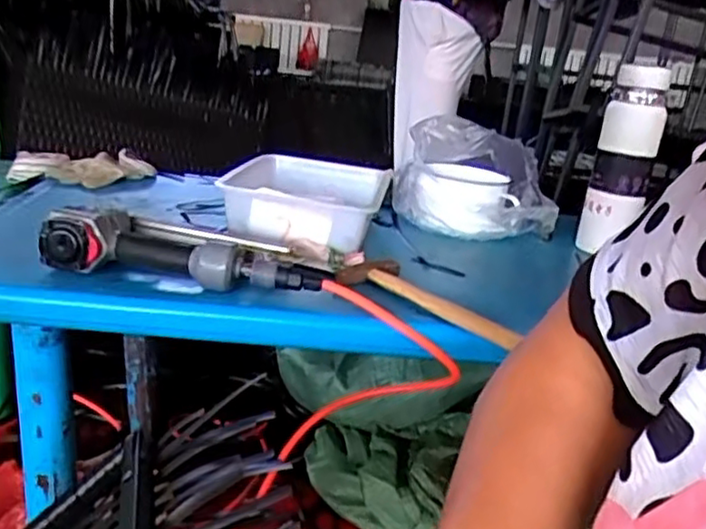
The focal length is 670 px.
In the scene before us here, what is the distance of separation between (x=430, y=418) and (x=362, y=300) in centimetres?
59.6

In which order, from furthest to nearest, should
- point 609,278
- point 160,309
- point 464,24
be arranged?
point 464,24, point 160,309, point 609,278

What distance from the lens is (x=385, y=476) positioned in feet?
3.601

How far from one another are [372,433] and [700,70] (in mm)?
1199

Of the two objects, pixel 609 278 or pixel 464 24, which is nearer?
pixel 609 278

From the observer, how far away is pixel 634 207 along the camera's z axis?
1.015 meters

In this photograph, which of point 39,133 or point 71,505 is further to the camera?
point 39,133

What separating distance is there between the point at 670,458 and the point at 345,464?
40.31 inches

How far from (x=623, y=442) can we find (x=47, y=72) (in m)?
1.736

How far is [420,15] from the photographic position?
199.8 cm

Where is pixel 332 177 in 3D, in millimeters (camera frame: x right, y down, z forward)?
(-34, -140, 1087)

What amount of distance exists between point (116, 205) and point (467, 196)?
52.9cm

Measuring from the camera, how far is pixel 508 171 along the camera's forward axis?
113.4 cm

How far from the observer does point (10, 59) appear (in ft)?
5.478

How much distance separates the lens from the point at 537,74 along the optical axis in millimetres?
1837

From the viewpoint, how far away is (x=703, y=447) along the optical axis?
0.215 metres

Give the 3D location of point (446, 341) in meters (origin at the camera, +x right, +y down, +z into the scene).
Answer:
(0.094, 0.078, 0.682)

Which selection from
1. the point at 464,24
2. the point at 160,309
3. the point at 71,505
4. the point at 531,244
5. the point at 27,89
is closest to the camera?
the point at 71,505

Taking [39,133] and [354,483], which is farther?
[39,133]

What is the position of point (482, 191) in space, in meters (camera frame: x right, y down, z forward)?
(0.197, -0.111, 1.028)

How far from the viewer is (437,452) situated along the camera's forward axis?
3.660 feet

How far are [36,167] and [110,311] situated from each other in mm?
558

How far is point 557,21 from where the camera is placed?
1715mm
